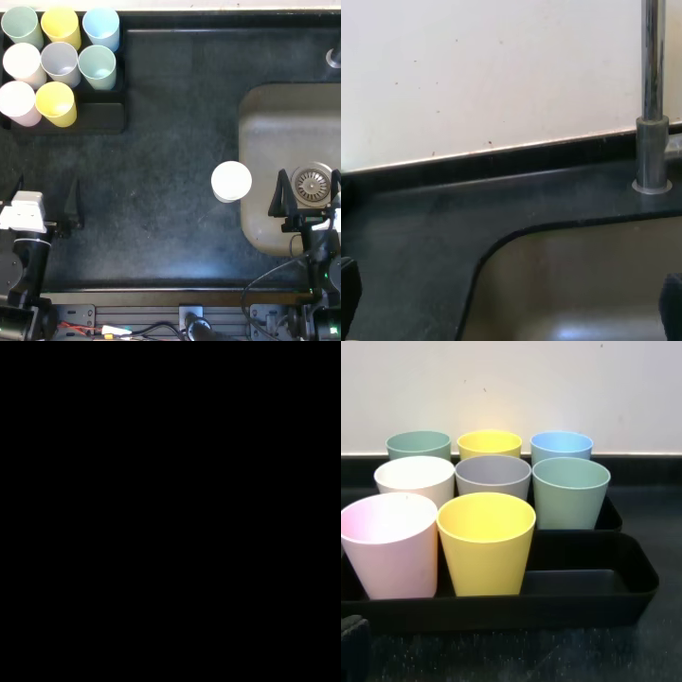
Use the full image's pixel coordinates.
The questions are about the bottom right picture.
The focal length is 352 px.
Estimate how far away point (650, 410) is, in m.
0.466
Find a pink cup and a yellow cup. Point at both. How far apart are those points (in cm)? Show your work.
Pink cup: at (389, 544), depth: about 23.7 cm
Yellow cup: at (487, 544), depth: about 23.9 cm
Offset in the image plane: about 6.7 cm
Depth offset = 23.9 - 23.7 = 0.2 cm
Straight-line distance = sqrt(offset in the image plane^2 + depth offset^2) = sqrt(6.7^2 + 0.2^2) = 6.7 cm
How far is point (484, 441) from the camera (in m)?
0.440
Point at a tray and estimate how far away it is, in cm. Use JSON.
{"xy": [615, 595], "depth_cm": 26.5}
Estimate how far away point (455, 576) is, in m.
0.274
